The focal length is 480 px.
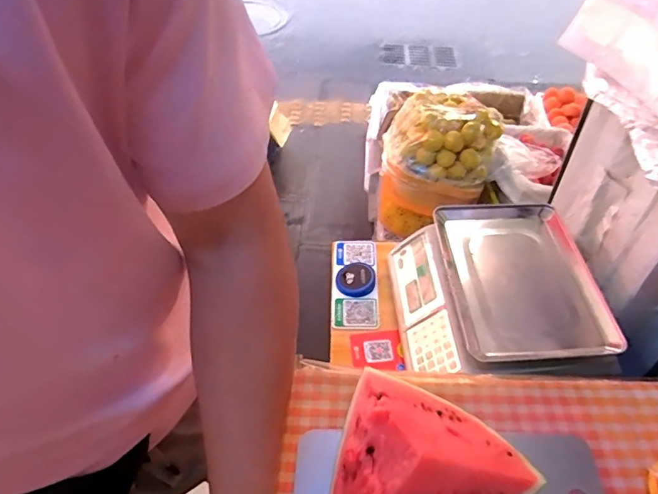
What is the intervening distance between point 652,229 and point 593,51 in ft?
0.878

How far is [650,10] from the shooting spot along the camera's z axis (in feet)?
1.786

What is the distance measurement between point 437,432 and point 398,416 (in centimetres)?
4.2

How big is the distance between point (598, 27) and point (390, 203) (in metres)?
0.786

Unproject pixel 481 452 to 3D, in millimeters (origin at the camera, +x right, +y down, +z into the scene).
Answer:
(144, 193, 430)

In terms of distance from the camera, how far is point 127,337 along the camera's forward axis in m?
0.328

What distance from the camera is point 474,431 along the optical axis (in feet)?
1.525

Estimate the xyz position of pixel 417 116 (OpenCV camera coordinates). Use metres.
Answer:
(0.248, -0.356, 1.330)

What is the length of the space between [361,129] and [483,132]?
1.425 meters

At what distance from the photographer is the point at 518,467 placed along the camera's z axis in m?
0.432

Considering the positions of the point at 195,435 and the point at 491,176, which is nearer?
the point at 195,435

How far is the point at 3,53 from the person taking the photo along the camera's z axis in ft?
0.597

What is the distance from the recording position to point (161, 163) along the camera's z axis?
26.5 centimetres

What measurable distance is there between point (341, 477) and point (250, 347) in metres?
0.219

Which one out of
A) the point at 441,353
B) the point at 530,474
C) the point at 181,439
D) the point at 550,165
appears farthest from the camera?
the point at 550,165

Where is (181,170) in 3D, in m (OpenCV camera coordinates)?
(-0.080, -0.041, 0.269)

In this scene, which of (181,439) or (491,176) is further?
(491,176)

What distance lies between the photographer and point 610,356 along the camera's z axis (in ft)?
2.210

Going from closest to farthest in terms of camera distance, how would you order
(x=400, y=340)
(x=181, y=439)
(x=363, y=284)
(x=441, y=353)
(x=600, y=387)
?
(x=181, y=439), (x=600, y=387), (x=441, y=353), (x=400, y=340), (x=363, y=284)

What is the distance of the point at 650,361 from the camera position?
79.0 cm

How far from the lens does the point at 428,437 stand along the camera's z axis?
412 millimetres

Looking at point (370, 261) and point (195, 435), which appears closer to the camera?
point (195, 435)

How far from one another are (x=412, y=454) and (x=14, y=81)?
363mm
